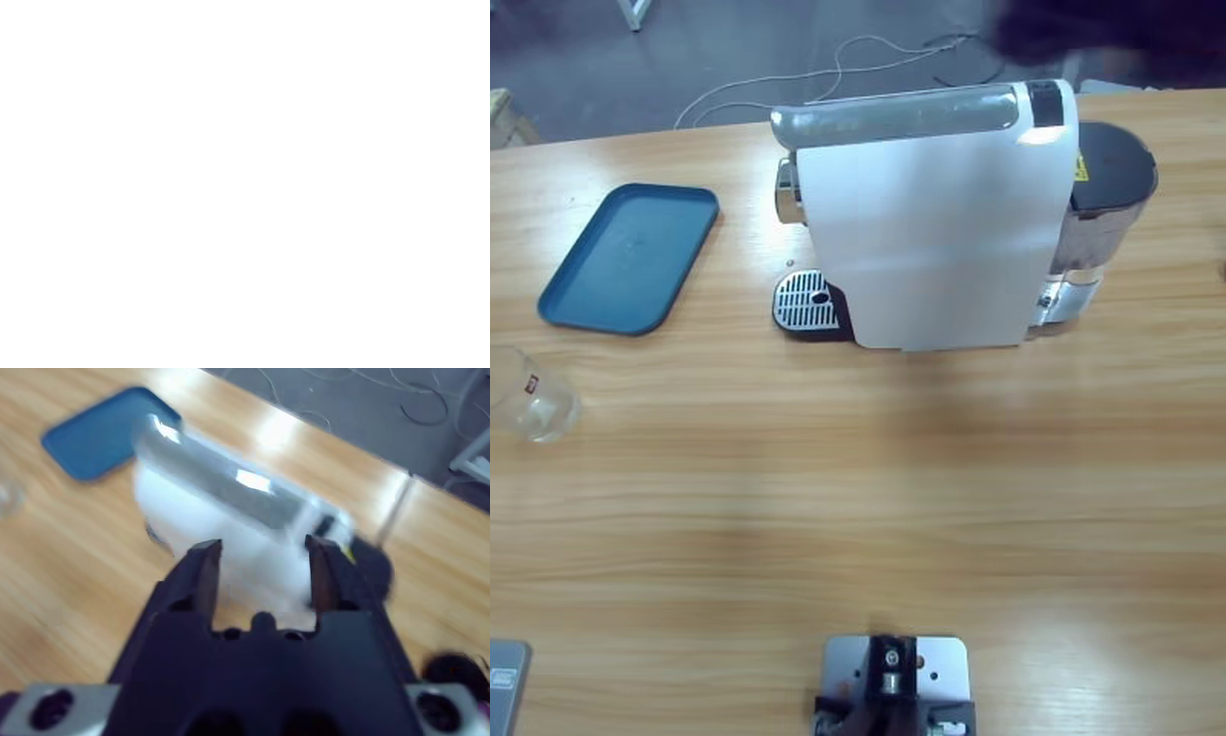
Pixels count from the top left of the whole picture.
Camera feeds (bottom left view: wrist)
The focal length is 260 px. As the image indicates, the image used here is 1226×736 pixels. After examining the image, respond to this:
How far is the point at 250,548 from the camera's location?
0.217 m

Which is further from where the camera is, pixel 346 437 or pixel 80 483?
pixel 346 437

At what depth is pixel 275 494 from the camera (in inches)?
8.19

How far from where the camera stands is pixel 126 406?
0.551 meters

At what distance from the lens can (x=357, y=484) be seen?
495 millimetres

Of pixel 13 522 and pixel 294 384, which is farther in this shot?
pixel 294 384

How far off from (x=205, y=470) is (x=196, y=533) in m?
0.055

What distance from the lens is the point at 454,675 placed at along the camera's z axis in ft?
1.163

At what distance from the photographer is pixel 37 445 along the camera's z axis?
0.504 m

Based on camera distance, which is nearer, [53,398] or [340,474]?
[340,474]

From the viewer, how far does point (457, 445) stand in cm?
156.8

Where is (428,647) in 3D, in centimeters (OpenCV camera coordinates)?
(28.6, 14.9, 38.0)

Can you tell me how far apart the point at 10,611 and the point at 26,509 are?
17.3 centimetres

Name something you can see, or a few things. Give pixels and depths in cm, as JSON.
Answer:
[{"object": "coffee machine", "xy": [231, 526], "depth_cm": 21.7}]

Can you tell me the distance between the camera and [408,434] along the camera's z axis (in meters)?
1.580

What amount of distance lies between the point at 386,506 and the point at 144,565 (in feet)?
1.471

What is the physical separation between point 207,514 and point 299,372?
2007 mm

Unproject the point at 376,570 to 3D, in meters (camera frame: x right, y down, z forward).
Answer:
(0.131, 0.019, 0.248)
